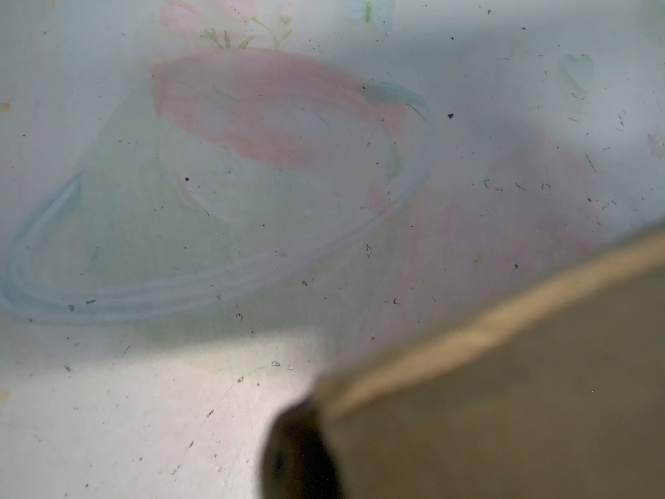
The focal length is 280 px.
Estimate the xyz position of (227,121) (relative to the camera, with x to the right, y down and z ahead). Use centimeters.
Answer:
(-6.7, -7.5, 18.8)

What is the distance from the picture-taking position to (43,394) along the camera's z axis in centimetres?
14.4

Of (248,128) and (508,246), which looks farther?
(508,246)

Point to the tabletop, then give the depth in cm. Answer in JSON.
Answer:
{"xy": [80, 431], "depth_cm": 14.4}

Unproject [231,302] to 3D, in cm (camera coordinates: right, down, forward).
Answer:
(-6.1, 3.0, 16.9)

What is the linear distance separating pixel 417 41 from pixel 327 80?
0.082m

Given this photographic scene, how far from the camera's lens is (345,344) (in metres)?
0.177

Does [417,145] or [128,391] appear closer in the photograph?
[128,391]

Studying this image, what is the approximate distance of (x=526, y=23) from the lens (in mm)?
255

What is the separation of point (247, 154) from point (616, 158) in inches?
12.46

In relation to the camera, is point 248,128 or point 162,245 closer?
point 162,245

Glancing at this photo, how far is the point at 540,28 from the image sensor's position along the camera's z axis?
0.257 meters

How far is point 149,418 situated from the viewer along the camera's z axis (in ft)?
0.495

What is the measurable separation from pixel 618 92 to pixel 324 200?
29.9cm

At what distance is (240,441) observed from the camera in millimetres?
156

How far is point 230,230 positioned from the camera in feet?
0.578

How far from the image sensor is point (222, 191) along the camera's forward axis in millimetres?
179

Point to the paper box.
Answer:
[556,389]

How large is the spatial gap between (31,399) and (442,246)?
0.254m
